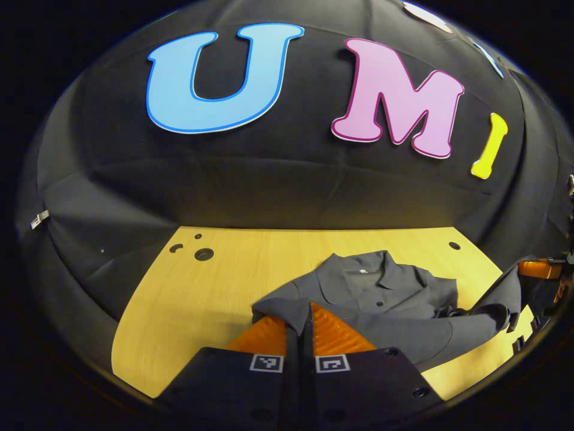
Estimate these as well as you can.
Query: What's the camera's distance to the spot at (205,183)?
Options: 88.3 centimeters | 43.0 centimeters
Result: 43.0 centimeters
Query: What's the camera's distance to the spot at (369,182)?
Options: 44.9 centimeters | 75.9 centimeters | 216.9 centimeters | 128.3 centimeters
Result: 44.9 centimeters
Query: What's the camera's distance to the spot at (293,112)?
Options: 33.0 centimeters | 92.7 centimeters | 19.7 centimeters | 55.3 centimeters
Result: 33.0 centimeters
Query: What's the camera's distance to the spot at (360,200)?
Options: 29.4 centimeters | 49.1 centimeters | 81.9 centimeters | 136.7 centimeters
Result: 49.1 centimeters
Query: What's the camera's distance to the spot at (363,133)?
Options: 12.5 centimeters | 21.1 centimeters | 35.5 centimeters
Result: 35.5 centimeters
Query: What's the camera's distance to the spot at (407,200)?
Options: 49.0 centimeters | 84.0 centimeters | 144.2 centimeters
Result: 49.0 centimeters
